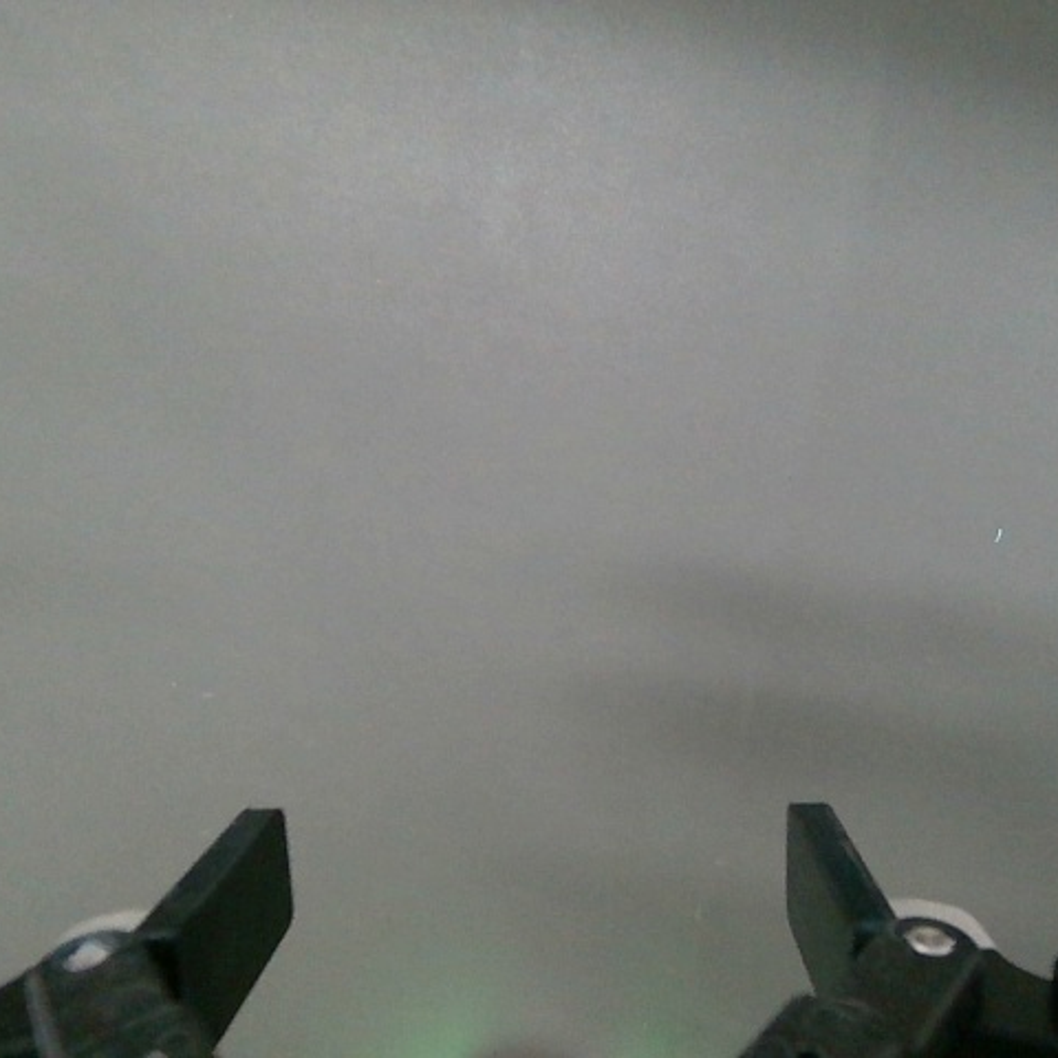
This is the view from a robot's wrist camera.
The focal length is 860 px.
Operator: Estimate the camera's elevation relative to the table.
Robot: 54.5 centimetres
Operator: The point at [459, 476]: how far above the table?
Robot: 0.0 centimetres
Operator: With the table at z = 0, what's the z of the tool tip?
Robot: 40.0 centimetres
